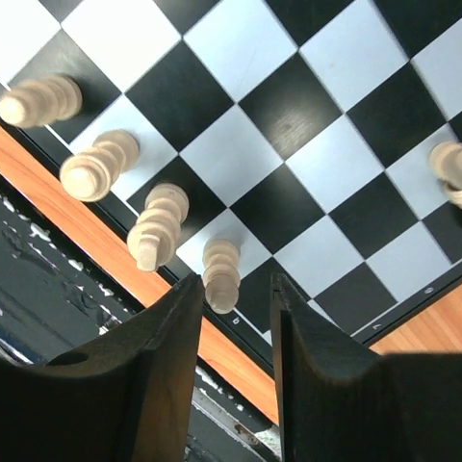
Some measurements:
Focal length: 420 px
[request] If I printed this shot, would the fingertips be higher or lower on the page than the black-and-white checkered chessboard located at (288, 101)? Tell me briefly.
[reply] In the shot, the fingertips appear lower than the black-and-white checkered chessboard located at (288, 101).
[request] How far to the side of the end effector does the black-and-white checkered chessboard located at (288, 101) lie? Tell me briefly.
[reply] My estimate is 20 millimetres to the right.
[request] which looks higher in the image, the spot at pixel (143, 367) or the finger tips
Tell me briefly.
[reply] In the image, the finger tips appear higher than the spot at pixel (143, 367).
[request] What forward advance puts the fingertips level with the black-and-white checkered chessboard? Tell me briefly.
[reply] That'd be 66 millimetres.
